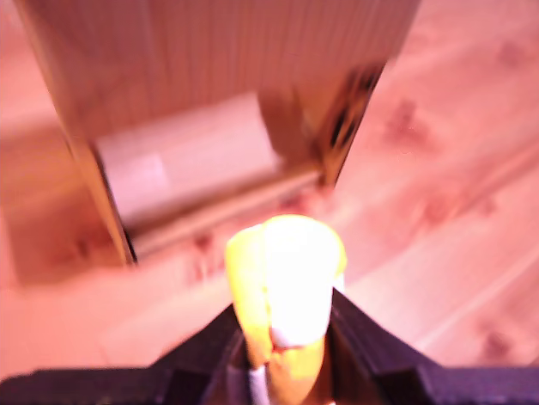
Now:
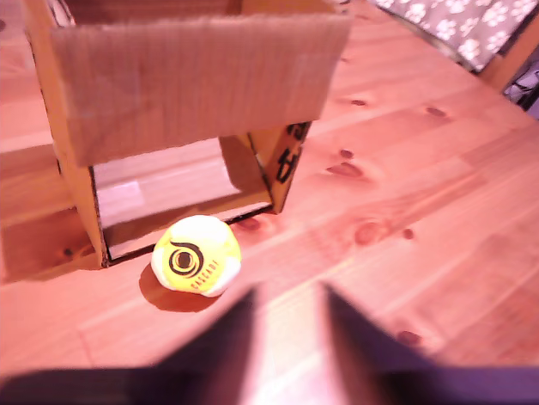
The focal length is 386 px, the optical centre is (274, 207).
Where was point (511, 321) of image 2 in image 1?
out of view
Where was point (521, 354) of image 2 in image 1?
out of view
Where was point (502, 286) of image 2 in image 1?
out of view
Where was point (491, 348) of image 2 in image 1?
out of view
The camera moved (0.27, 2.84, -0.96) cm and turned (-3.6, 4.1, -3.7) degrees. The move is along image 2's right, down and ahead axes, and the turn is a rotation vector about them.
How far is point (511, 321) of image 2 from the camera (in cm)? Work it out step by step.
Match in image 1: out of view, so can't triangulate
Estimated depth ≈ 31.8 cm
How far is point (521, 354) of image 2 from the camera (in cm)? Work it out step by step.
Match in image 1: out of view, so can't triangulate
Estimated depth ≈ 29.9 cm
